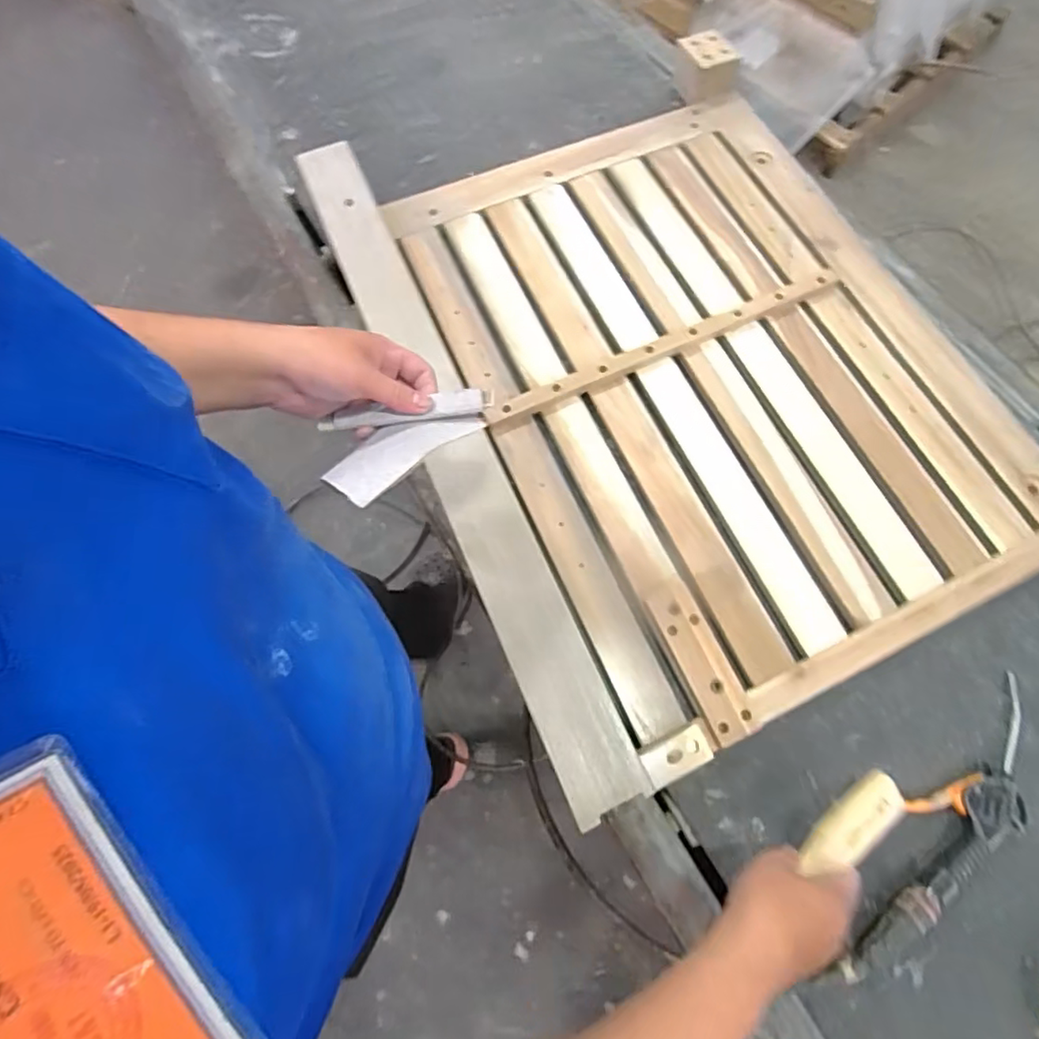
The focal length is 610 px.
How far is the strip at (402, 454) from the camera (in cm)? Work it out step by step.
Edges: (318, 428), (483, 393)
True size ≈ 12.3 cm
Apparent size = √((483 - 318)² + (428 - 393)²) = 169 px
Depth = focal length × true size / apparent size = 610 × 12.3 / 169 = 44.4 cm
